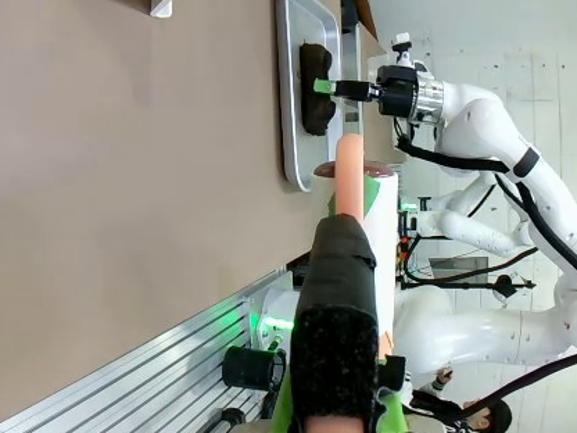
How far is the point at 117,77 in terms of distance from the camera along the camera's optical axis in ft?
1.443

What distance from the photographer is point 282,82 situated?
2.577 feet

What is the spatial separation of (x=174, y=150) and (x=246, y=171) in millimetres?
175

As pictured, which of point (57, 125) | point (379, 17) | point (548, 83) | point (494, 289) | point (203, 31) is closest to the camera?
point (57, 125)

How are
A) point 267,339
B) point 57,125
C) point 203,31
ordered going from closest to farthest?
point 57,125 < point 203,31 < point 267,339

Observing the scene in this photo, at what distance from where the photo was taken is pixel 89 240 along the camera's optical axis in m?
0.413

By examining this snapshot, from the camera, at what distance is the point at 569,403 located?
350.0 cm

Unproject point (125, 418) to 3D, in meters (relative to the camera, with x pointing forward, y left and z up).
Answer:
(0.643, 0.231, -0.283)

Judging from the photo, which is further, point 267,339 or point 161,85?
point 267,339

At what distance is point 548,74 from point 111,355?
3585 millimetres

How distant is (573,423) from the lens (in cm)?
351.0

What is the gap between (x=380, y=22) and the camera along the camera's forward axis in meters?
3.577

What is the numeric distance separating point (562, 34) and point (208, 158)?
135.16 inches

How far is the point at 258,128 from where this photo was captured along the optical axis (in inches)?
28.59

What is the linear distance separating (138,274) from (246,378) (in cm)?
51.2

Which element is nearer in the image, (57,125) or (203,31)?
(57,125)

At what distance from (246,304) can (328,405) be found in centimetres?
93.1

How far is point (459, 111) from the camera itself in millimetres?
829

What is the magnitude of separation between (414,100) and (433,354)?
18.20 inches

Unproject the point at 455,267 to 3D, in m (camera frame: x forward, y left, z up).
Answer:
(2.723, -0.944, -0.284)

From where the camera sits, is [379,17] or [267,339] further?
[379,17]

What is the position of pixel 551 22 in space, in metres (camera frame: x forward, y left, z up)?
(3.076, -1.873, 1.398)

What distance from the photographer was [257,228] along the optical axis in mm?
730
